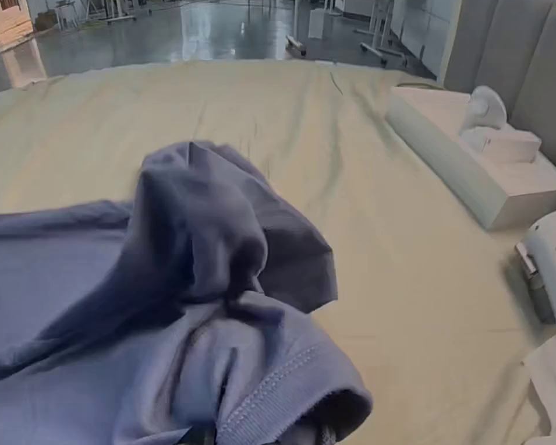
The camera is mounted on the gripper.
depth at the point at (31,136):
19 in
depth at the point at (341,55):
113 in
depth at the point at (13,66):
124 in
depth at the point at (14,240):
11 in
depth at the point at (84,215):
12 in
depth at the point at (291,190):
16 in
